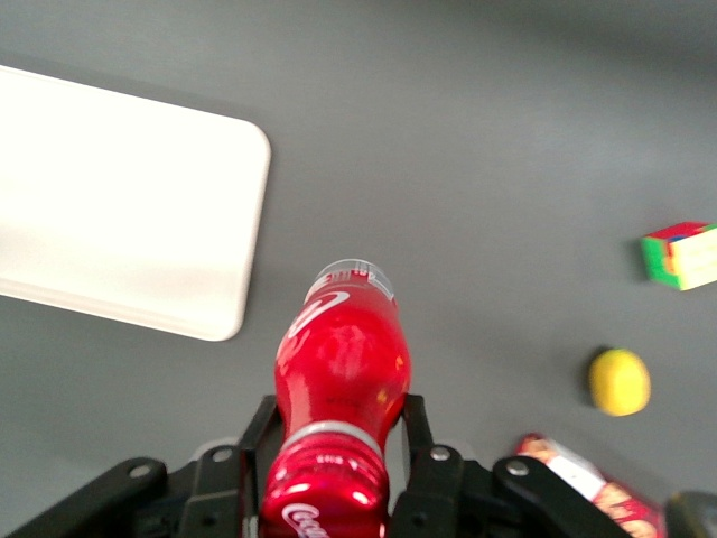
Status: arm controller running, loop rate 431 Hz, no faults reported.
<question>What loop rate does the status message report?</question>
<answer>431 Hz</answer>
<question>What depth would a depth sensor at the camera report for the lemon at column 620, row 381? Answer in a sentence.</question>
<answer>The distance between the lens and the lemon at column 620, row 381 is 502 millimeters.</answer>
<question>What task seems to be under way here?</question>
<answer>picking up or moving an object</answer>
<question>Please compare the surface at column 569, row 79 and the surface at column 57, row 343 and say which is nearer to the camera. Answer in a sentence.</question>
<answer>In the comparison between the surface at column 569, row 79 and the surface at column 57, row 343, the closer to the camera is the surface at column 569, row 79.</answer>
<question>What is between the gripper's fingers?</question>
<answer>a red Coca-Cola bottle</answer>
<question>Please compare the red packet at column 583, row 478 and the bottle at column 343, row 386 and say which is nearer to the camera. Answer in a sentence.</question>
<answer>Between the red packet at column 583, row 478 and the bottle at column 343, row 386, the one closer to the camera is the bottle.</answer>
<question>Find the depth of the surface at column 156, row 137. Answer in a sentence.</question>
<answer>The surface at column 156, row 137 lies at roughly 496 millimeters from the camera.</answer>
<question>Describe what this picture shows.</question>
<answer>A black gripper holds a red bottle over a grey surface, with a white tray, a colourful puzzle cube, a round yellow object and a red packet around it.</answer>
